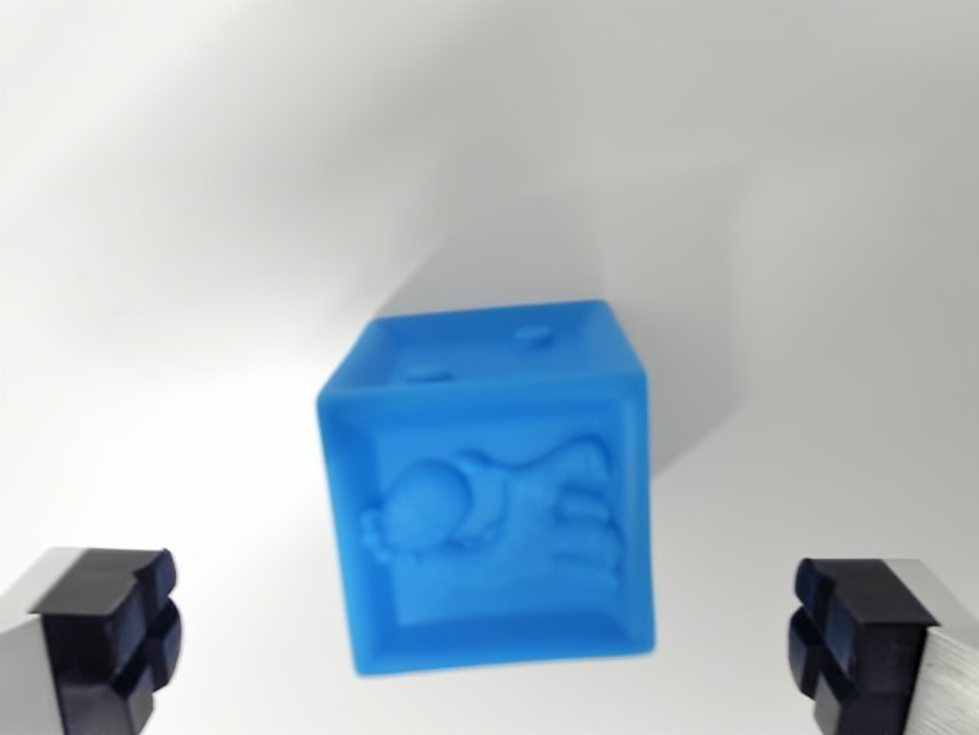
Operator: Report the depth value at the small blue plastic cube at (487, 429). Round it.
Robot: approx. 5 inches
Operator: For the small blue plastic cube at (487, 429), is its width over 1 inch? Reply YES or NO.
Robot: YES
